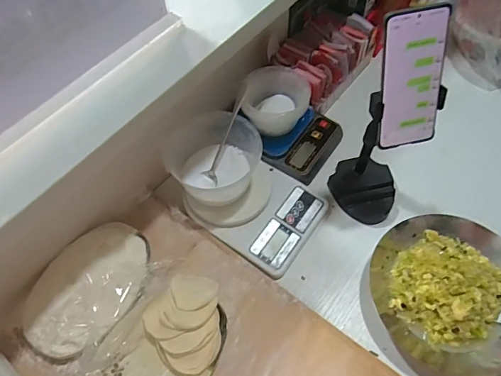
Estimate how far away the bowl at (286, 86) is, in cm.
71.7
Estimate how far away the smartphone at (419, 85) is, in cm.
46.7
